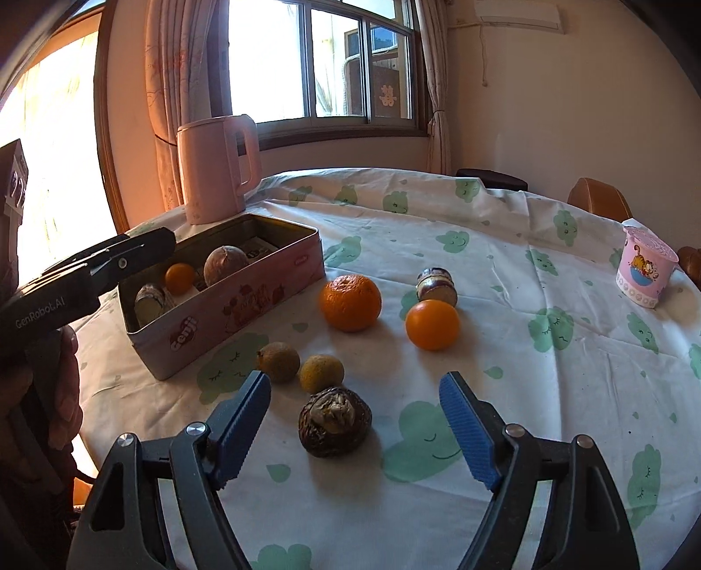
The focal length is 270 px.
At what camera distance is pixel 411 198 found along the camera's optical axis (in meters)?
0.408

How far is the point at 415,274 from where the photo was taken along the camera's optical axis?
0.265 metres

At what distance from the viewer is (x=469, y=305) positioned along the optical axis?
222mm

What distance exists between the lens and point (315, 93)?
1.216m

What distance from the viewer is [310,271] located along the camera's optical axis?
0.842 ft

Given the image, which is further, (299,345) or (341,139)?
(341,139)

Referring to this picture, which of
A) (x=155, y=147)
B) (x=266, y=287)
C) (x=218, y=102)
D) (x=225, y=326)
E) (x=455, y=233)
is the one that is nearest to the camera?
(x=225, y=326)

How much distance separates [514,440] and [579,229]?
413mm

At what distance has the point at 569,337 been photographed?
0.176 meters

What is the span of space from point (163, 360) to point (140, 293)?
0.312 ft

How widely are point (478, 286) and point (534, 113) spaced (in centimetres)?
242.0

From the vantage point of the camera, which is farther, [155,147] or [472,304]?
[155,147]

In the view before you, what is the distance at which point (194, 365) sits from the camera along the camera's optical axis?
17.8cm

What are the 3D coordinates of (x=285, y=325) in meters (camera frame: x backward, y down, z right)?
(-0.215, 0.019, -0.056)

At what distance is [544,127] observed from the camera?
145.3cm

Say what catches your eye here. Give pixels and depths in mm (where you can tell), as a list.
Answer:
- wrinkled dark fruit (335, 421): 123 mm
- mandarin (351, 303): 190 mm
- pink cartoon cup (646, 272)

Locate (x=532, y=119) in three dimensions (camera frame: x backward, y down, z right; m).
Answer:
(-1.492, -1.544, 1.507)

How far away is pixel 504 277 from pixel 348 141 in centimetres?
159.2
